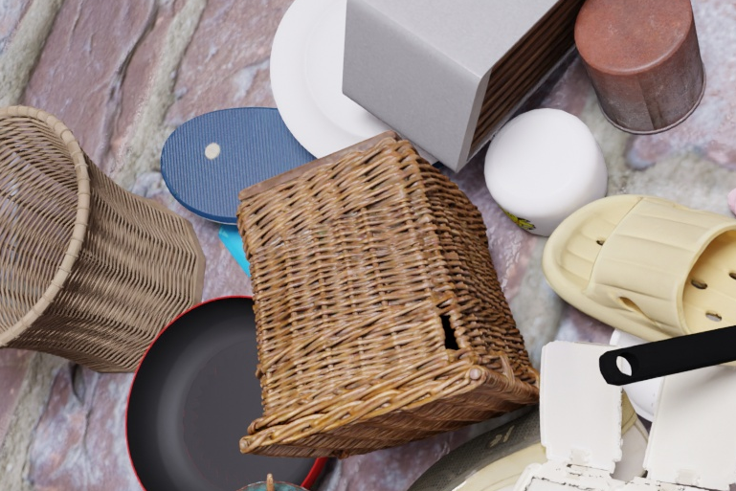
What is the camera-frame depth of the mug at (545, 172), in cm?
73.2
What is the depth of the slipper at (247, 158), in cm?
83.5
